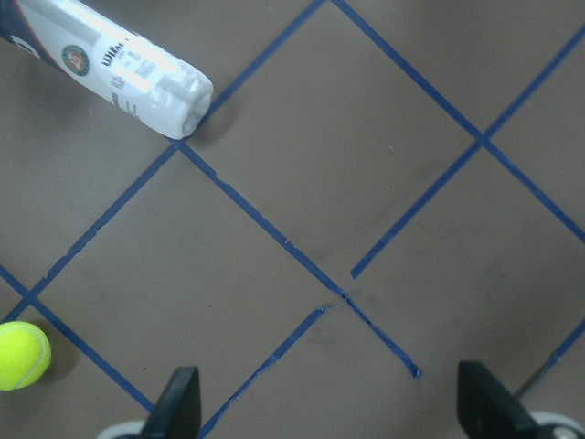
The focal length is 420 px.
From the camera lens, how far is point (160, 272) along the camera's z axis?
18.55 inches

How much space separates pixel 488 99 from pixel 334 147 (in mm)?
183

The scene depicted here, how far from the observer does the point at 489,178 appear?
47.8cm

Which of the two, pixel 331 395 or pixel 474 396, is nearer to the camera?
pixel 474 396

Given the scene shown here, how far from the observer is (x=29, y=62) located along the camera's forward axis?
46.5 cm

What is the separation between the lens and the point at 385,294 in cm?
47.7

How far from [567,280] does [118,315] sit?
20.00 inches

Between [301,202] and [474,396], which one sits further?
[301,202]

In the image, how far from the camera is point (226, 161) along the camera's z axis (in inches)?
18.56

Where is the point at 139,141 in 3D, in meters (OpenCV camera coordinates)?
(-0.170, -0.088, 0.469)

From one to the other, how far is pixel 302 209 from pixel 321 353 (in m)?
0.163

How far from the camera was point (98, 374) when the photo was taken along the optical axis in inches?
18.55

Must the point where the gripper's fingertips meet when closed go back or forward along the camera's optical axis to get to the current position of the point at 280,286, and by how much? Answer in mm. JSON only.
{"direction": "forward", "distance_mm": 314}

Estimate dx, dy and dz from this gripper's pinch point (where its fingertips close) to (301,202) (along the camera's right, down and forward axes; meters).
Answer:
(-0.004, -0.078, 0.313)

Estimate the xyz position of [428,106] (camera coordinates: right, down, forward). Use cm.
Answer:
(15.1, -12.8, 47.5)

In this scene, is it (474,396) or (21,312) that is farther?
(21,312)

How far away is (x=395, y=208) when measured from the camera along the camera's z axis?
476 millimetres

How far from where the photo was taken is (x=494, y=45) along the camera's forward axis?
47.6cm

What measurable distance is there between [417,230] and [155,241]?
0.292m

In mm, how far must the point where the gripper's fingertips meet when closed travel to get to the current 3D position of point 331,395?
347

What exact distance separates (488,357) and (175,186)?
402 mm

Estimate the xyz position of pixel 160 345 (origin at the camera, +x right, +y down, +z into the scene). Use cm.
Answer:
(-14.8, 13.8, 47.2)

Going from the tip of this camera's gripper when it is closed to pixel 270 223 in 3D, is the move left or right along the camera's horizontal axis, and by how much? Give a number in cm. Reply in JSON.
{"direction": "left", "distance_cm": 3.8}

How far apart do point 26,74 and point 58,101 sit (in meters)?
0.046

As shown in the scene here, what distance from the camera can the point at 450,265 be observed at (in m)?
0.478
